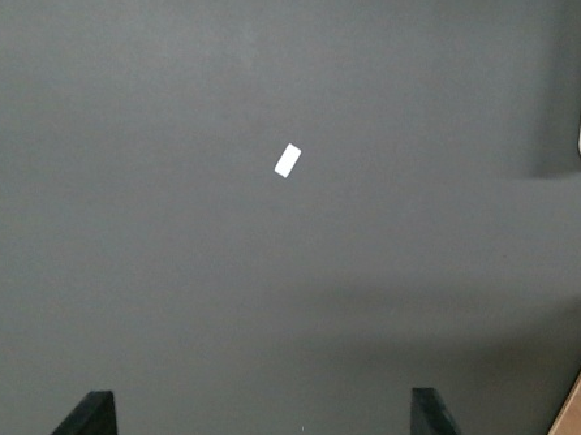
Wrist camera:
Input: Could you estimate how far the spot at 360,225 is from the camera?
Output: 623 millimetres
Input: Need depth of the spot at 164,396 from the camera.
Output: 665 millimetres
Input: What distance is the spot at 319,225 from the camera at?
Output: 624 millimetres
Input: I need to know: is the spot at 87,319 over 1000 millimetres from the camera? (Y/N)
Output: N
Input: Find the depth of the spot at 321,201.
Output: 620 millimetres
